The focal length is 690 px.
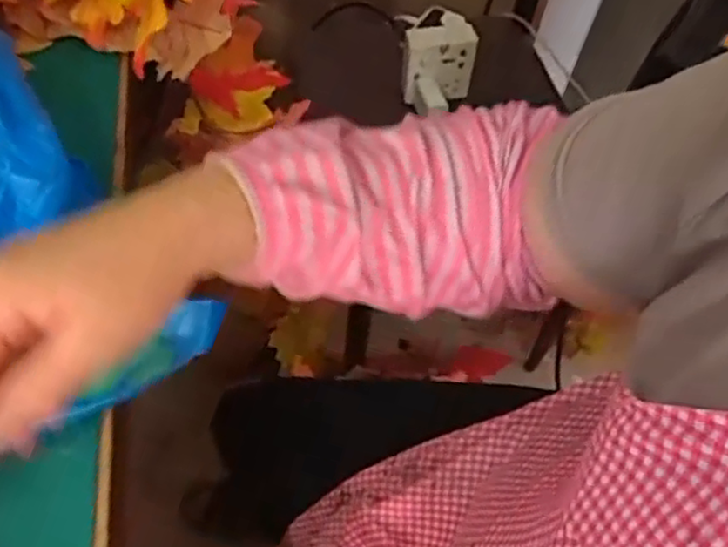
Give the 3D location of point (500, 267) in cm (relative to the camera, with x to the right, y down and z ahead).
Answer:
(7.1, -0.2, 38.3)

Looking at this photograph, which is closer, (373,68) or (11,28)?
(11,28)

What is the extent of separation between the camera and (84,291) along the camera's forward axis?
0.267m

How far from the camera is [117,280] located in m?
0.274

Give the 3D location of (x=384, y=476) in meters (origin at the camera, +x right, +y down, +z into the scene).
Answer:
(0.014, 0.155, 0.519)

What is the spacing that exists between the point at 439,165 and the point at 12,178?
253 millimetres

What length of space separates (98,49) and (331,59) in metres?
0.457

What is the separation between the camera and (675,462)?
23.9 cm

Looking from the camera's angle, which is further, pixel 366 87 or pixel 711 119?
pixel 366 87

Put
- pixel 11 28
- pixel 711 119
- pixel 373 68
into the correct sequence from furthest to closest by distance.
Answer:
pixel 373 68
pixel 11 28
pixel 711 119

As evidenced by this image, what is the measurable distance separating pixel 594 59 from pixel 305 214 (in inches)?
51.60

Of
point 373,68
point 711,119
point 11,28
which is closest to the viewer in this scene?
point 711,119

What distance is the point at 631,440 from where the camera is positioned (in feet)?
0.851

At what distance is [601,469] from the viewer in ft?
0.893

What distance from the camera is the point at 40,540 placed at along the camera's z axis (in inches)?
14.87

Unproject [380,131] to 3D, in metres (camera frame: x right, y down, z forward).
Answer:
(0.006, -0.071, 0.363)

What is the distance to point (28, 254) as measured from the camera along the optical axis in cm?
26.2

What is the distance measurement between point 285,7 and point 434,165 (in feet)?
3.149

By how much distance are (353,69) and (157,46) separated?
0.427 metres

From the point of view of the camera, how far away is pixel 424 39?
93.9 centimetres

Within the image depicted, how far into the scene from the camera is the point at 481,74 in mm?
1003
